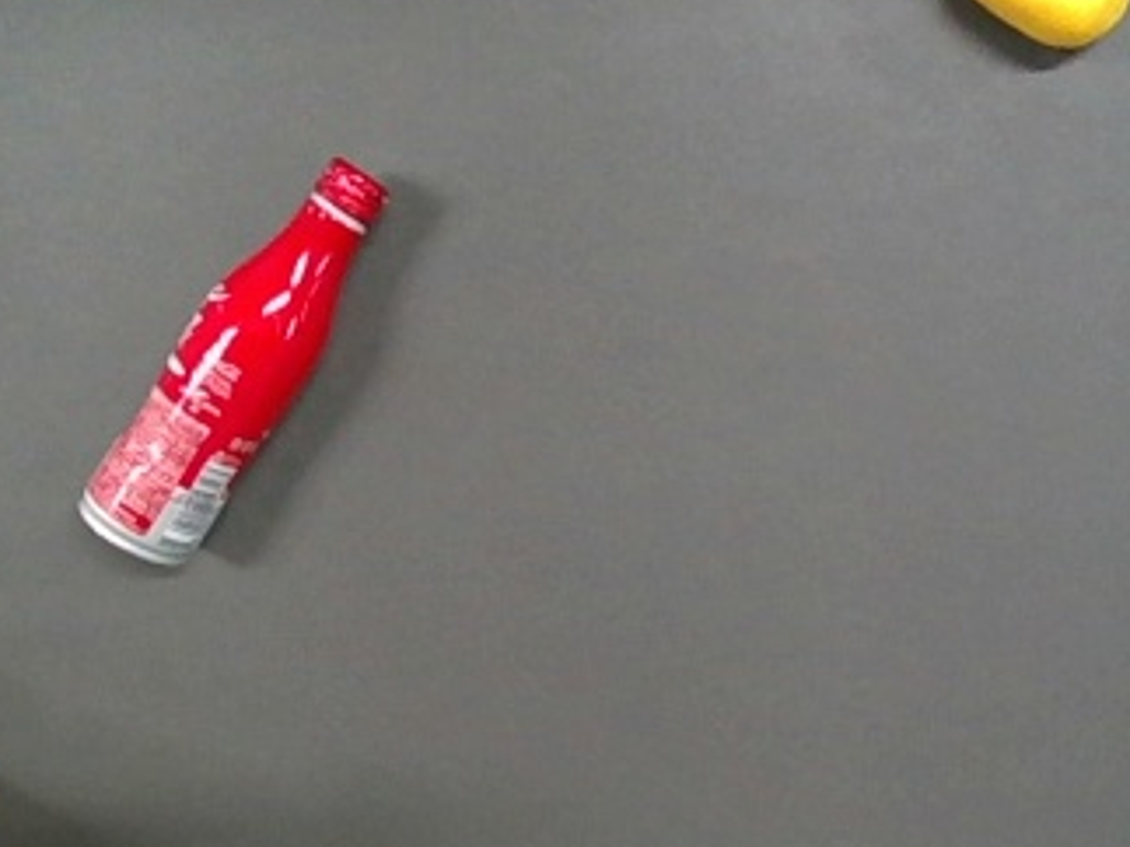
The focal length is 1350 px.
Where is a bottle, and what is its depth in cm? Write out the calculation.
Position in the image: (243, 365)
Edges: (125, 548), (363, 168)
Apparent size = sqrt((363 - 125)**2 + (548 - 168)**2) = 448 px
True size ~ 18.8 cm
Distance = focal length * true size / apparent size = 1350 * 18.8 / 448 = 56.7 cm
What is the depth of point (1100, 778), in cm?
61.8
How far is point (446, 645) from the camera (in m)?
0.612
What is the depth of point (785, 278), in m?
0.590
